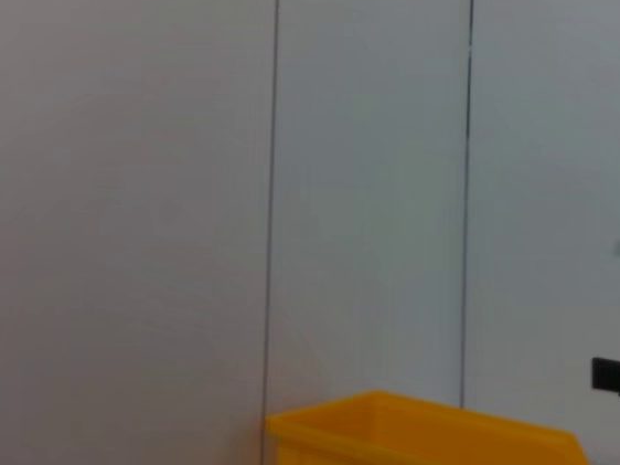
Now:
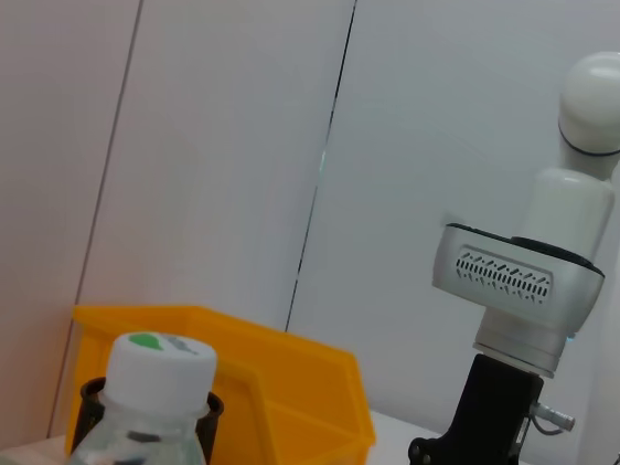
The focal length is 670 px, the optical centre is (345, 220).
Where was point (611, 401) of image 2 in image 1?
out of view
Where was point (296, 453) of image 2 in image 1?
out of view
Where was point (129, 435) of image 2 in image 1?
out of view
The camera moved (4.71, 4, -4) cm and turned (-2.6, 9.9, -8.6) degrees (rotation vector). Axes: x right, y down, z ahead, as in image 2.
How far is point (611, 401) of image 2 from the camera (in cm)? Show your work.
Same point in image 1: out of view, so can't triangulate
Estimated depth ≈ 218.0 cm
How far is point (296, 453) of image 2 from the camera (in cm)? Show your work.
Same point in image 1: out of view, so can't triangulate
Estimated depth ≈ 56.0 cm
